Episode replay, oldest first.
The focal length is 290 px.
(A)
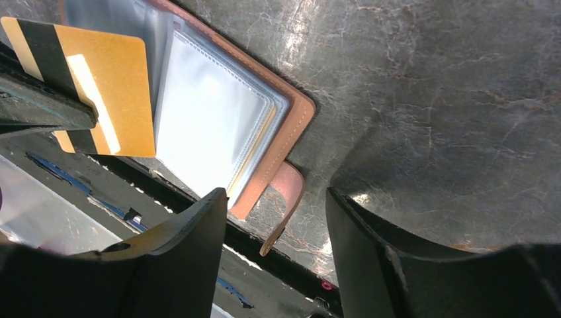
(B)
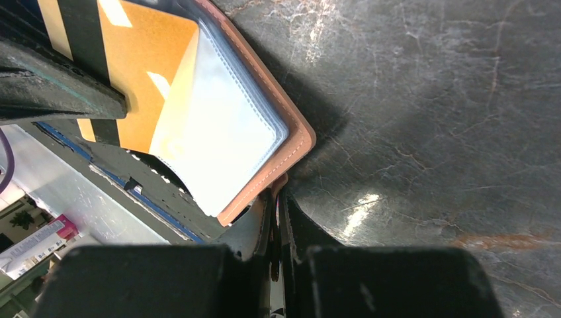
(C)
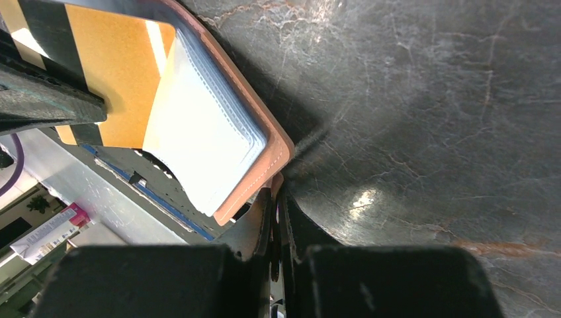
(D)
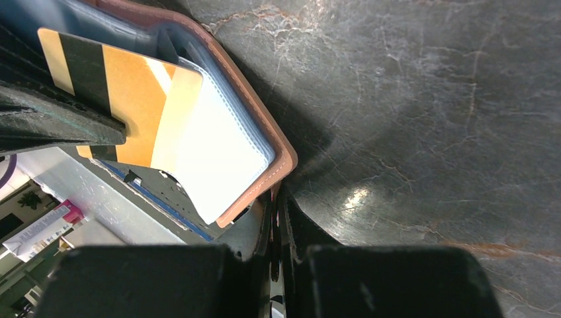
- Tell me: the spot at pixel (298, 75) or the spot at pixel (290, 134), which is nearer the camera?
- the spot at pixel (298, 75)
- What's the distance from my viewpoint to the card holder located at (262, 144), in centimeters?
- approximately 10.5 centimeters
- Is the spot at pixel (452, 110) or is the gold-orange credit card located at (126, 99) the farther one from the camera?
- the gold-orange credit card located at (126, 99)
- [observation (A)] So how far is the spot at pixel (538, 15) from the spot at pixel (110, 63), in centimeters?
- approximately 16.5 centimeters
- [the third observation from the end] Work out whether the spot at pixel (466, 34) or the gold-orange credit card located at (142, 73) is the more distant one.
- the gold-orange credit card located at (142, 73)
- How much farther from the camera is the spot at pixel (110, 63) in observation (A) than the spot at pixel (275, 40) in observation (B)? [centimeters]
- 3.4 centimeters
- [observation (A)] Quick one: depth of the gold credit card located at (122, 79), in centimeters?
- approximately 14.4 centimeters
